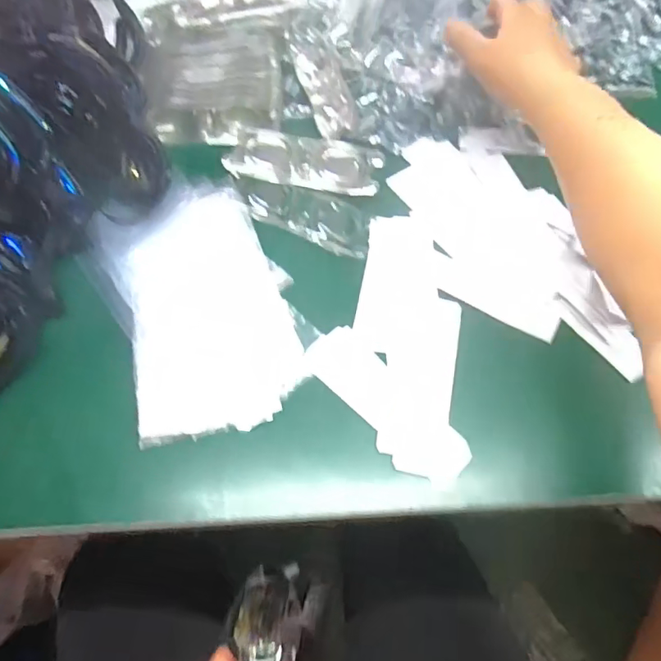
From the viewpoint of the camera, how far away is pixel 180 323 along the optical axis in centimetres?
43.0

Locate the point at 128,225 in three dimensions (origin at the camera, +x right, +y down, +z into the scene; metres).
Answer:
(-0.189, -0.098, 0.483)

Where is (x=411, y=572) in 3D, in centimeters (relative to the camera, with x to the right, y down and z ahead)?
(9.1, 27.1, 58.1)

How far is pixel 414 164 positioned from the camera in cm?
51.9

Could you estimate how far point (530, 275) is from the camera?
17.50 inches

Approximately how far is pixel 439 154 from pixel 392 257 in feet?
0.47

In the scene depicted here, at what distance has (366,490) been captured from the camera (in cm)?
36.6

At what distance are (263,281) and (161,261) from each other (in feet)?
0.32

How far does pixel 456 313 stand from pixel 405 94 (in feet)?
0.86

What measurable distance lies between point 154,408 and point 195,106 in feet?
1.09

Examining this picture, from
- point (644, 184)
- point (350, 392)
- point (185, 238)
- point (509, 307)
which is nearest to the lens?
point (644, 184)

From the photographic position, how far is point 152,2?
66.3 centimetres

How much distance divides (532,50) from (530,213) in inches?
5.29

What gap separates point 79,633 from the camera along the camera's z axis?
1.610 ft

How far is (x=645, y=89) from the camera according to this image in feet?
1.80

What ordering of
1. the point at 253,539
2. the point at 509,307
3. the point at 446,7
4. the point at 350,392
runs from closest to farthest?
the point at 350,392 → the point at 509,307 → the point at 253,539 → the point at 446,7

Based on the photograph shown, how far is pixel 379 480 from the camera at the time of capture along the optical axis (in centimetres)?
36.6

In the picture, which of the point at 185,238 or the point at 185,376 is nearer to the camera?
the point at 185,376

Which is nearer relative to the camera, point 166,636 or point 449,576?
point 166,636

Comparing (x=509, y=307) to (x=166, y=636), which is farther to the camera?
(x=166, y=636)

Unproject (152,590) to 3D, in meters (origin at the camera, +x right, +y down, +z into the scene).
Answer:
(-0.178, 0.260, 0.517)

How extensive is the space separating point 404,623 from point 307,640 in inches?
4.21

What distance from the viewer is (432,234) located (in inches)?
18.61
